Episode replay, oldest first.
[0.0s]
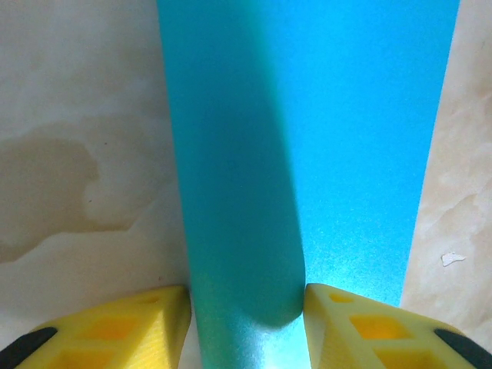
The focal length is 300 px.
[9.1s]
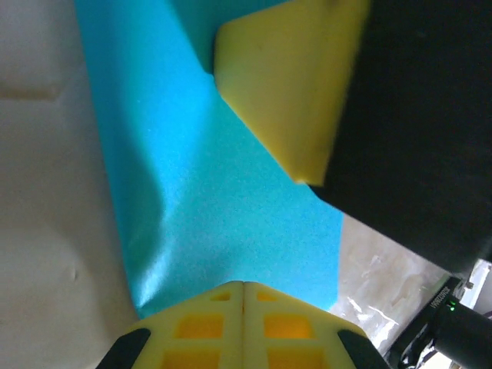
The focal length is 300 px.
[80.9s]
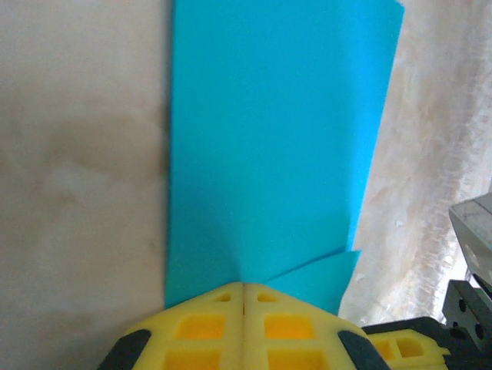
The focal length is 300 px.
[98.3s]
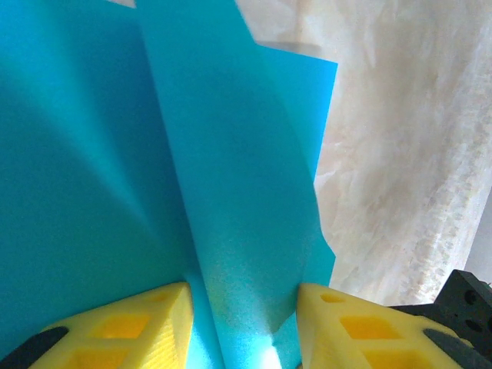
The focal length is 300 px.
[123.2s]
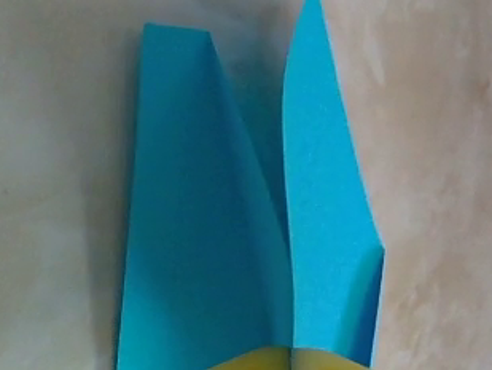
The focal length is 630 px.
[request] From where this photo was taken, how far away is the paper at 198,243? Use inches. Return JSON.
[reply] {"estimate_in": 4.8}
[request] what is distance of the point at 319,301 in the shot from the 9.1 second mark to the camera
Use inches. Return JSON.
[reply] {"estimate_in": 6.2}
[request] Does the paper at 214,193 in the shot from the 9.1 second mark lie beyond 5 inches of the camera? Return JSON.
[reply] {"estimate": false}
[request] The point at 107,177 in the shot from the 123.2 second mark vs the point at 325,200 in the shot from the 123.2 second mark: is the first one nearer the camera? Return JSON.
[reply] {"estimate": true}
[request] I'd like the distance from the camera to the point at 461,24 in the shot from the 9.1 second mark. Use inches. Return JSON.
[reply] {"estimate_in": 1.4}
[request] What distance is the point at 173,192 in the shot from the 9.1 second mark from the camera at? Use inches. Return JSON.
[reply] {"estimate_in": 3.1}
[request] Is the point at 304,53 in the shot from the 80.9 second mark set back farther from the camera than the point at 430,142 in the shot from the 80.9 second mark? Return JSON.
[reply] {"estimate": false}
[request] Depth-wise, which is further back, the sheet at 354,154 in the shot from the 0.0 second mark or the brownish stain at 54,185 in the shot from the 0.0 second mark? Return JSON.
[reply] {"estimate": "sheet"}
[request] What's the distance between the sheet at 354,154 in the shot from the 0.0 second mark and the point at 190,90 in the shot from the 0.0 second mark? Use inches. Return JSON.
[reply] {"estimate_in": 2.1}
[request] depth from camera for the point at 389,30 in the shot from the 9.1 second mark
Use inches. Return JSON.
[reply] {"estimate_in": 1.5}
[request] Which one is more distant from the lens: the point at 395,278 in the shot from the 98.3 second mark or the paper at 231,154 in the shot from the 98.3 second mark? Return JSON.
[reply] {"estimate": "point at 395,278 in the shot from the 98.3 second mark"}
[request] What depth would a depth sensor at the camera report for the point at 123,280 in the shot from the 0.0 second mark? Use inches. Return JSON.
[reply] {"estimate_in": 3.3}
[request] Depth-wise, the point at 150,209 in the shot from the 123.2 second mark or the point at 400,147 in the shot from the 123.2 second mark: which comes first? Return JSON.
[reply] {"estimate": "point at 150,209 in the shot from the 123.2 second mark"}
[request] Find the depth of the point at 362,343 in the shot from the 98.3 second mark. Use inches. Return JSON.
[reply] {"estimate_in": 2.4}
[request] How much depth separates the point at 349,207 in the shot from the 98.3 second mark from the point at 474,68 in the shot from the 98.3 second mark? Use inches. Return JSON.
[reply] {"estimate_in": 3.3}
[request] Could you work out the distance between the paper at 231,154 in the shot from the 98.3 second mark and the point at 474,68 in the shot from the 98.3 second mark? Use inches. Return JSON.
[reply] {"estimate_in": 10.3}
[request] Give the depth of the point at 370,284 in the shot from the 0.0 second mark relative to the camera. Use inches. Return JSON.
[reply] {"estimate_in": 4.5}
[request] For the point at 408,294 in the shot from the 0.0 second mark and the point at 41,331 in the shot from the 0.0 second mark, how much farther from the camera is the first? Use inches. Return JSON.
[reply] {"estimate_in": 2.7}
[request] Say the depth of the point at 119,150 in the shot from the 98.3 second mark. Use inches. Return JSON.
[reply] {"estimate_in": 2.6}
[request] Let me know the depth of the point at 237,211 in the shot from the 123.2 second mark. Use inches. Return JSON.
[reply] {"estimate_in": 5.0}
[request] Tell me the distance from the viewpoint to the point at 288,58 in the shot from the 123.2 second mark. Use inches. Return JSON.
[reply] {"estimate_in": 5.2}
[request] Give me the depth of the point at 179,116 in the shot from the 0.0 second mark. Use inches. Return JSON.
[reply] {"estimate_in": 2.8}
